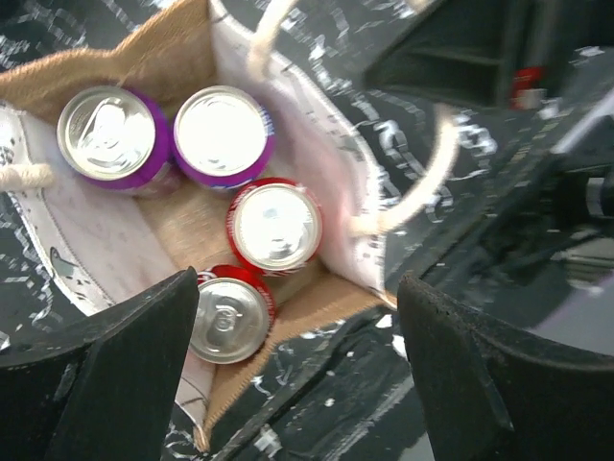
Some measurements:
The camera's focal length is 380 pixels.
The real-world width of the red can at <273, 220> is close to 6 cm.
Measured from the camera, the purple can at <113, 132> is 22 cm away.
